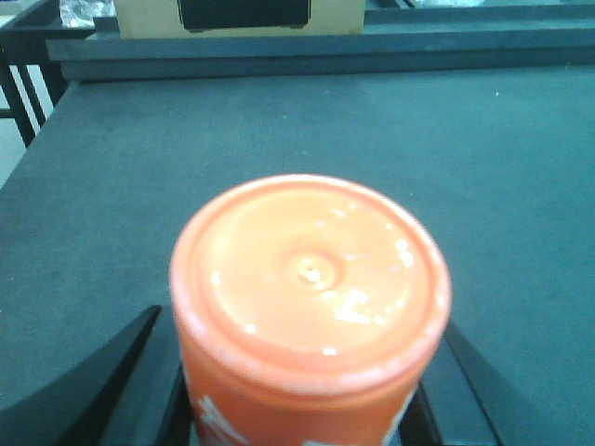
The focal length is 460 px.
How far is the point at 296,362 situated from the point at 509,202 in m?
0.625

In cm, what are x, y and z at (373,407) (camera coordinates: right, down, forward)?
(1.4, 3.4, 7.6)

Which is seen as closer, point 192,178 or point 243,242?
point 243,242

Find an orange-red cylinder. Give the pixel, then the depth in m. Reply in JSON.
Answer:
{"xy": [311, 297], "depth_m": 0.083}

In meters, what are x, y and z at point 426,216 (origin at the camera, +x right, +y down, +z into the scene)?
(0.178, 0.019, 0.597)

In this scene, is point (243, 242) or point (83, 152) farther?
point (83, 152)

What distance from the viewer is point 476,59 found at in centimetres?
95.1

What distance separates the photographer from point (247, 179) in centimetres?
62.8

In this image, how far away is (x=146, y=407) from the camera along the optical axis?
0.104 metres

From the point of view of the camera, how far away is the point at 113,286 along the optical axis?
49.9cm

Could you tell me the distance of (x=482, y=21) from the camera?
116.4 centimetres

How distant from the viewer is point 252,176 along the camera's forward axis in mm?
645

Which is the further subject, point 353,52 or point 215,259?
point 353,52

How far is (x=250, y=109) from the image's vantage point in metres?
0.825

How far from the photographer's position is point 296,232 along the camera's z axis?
9.5 centimetres

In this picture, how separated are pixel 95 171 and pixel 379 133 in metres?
0.448

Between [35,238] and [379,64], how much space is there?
0.698 metres
